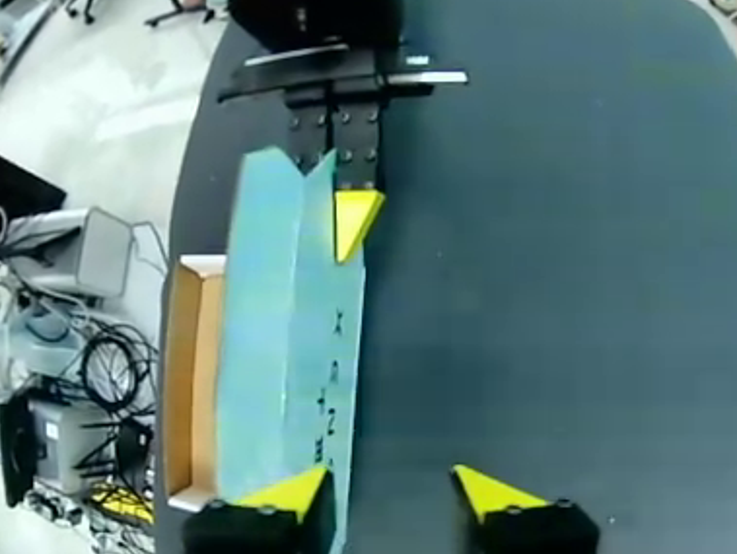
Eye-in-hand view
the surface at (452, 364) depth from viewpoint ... 31 cm.
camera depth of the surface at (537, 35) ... 37 cm.
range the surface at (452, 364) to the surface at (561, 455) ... 12 cm.
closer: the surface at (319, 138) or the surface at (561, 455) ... The surface at (319, 138).
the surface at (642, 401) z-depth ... 28 cm.
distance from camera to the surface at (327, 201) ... 19 cm.
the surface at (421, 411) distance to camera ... 30 cm.
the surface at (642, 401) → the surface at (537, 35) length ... 39 cm.
